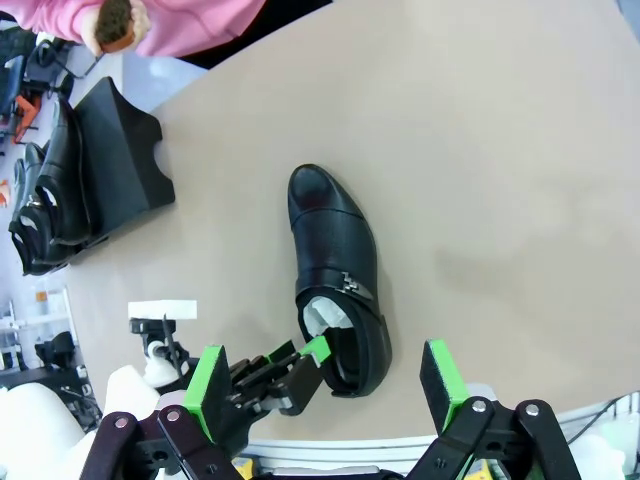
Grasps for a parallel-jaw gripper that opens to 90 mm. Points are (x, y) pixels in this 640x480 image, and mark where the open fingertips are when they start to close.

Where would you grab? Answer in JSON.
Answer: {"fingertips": [[281, 358], [307, 423]]}

